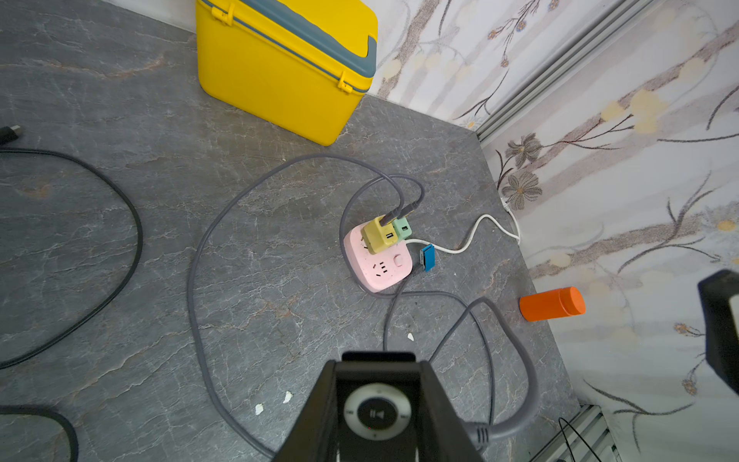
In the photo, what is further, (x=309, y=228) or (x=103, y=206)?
(x=309, y=228)

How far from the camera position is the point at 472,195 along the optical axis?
0.658 metres

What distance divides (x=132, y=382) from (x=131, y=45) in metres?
0.377

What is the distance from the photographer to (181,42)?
1.221ft

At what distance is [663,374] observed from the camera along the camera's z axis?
52.6 centimetres

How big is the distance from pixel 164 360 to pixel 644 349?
841 millimetres

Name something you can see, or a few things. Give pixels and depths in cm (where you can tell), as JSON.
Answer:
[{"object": "pink power strip", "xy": [380, 267], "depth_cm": 38.1}, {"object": "grey cable", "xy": [192, 280]}, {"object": "plug", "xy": [478, 434]}, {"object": "yellow adapter", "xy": [380, 236], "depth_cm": 34.9}]

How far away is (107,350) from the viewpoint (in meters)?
0.228

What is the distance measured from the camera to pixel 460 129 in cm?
75.3

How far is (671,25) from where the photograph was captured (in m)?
0.521

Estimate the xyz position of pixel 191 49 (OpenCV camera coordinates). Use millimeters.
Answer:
(-270, -245, 376)

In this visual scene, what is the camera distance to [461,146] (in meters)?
0.717

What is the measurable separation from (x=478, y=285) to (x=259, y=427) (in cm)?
43.9

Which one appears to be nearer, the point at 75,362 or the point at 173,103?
the point at 75,362

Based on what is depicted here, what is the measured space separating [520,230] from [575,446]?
47.2cm

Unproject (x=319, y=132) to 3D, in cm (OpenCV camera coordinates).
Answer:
(-9.1, -14.5, 41.7)

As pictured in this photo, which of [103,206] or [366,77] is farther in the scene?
[366,77]

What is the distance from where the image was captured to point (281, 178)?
14.97 inches
